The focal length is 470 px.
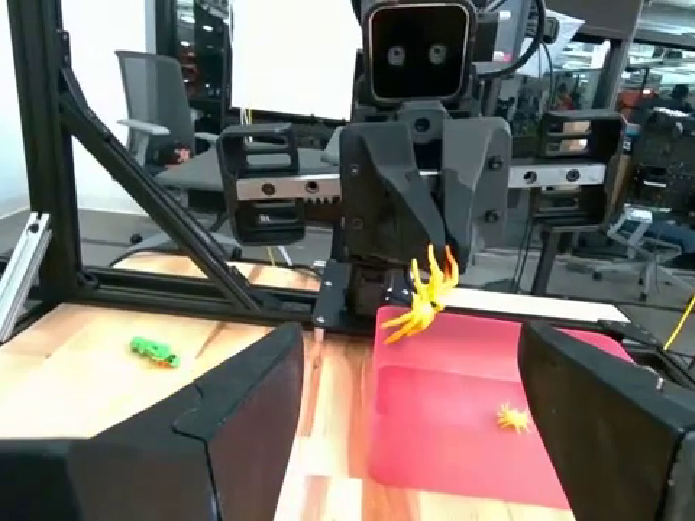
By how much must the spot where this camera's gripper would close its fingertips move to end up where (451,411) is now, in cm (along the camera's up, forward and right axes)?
(-12.9, 34.3, 8.4)

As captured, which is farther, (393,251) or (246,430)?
(393,251)

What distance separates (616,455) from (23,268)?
0.581 metres

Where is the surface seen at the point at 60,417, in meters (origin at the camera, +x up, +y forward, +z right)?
(-0.128, 0.393, -0.234)

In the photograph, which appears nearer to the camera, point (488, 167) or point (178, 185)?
point (488, 167)

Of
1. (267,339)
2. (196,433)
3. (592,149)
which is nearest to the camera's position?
(196,433)

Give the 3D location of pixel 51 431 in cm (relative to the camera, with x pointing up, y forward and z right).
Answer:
(-13.5, 37.9, -23.2)

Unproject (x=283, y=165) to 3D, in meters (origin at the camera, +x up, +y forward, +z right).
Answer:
(0.046, 0.228, -0.031)

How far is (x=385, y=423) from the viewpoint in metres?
0.341

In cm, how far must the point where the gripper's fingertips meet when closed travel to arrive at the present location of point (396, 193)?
8.3

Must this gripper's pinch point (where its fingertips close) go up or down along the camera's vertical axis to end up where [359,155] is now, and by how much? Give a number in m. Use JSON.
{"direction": "up", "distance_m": 0.063}

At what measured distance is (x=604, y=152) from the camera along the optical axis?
21.0cm

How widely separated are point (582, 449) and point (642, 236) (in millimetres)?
3595

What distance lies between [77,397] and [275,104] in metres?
2.715

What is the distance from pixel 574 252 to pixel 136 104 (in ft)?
9.988

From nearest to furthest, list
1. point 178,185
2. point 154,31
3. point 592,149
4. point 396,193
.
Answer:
point 396,193 < point 592,149 < point 178,185 < point 154,31

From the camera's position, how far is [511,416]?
1.469ft

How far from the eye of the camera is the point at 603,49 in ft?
10.744

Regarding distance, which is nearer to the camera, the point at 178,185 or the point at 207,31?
the point at 178,185

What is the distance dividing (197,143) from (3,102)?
112.1cm

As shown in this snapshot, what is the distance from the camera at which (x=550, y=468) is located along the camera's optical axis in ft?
1.120

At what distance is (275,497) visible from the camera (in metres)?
0.086

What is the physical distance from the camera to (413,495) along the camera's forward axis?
0.352 m

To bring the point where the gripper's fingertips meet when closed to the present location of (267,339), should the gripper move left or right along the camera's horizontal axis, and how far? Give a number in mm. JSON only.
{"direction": "left", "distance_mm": 33}

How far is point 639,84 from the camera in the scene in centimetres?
334.1

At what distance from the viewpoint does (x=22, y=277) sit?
1.653 feet

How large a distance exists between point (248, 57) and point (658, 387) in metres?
3.056
